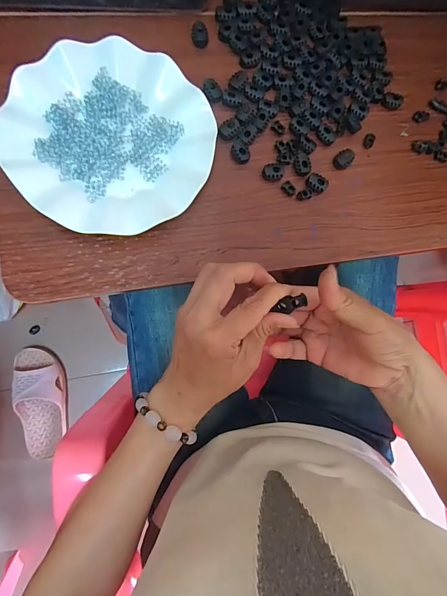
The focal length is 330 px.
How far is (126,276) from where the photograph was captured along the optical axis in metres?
0.315

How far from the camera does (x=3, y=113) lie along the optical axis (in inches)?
11.26

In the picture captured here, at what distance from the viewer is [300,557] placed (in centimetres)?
18.5

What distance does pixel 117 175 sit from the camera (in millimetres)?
313

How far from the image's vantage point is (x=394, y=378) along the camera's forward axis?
27.5 cm

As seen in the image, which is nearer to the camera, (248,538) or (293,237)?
(248,538)

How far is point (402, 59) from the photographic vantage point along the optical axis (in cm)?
39.4

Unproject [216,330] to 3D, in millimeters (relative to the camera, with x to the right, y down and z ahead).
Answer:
(-5, 23, 234)

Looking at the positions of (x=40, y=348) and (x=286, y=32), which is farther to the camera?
(x=40, y=348)

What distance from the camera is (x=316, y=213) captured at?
34.6 centimetres

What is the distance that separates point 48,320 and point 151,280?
565 millimetres

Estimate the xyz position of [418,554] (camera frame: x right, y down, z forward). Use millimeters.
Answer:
(105, 138, 177)

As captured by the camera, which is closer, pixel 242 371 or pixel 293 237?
pixel 242 371

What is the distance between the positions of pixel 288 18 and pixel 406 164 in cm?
20.5

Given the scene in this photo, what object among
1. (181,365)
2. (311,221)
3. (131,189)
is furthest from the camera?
(311,221)

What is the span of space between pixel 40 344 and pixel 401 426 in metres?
0.751

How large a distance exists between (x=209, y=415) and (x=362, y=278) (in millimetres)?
268

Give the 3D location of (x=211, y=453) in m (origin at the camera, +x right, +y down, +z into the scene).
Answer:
(-0.011, 0.155, 0.327)

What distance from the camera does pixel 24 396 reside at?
2.263ft

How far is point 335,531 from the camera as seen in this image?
190mm

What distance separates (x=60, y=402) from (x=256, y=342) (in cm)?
62.2

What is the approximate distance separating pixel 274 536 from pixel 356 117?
0.389 metres

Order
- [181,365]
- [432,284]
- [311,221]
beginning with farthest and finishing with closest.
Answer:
[432,284], [311,221], [181,365]
